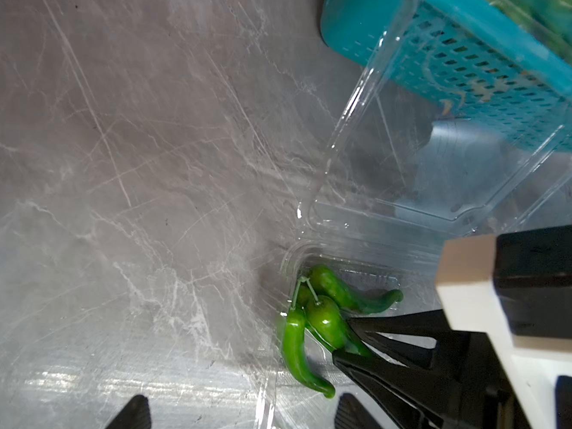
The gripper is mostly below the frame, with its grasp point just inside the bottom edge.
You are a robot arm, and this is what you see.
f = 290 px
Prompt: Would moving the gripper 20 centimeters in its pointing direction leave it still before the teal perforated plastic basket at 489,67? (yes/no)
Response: no

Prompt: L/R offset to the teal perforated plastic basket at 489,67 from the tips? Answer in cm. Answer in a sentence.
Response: It comes to 15.5 centimeters to the right.

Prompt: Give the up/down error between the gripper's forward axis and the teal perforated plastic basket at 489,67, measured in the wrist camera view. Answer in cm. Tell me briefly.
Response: Roughly 10.0 centimeters up.

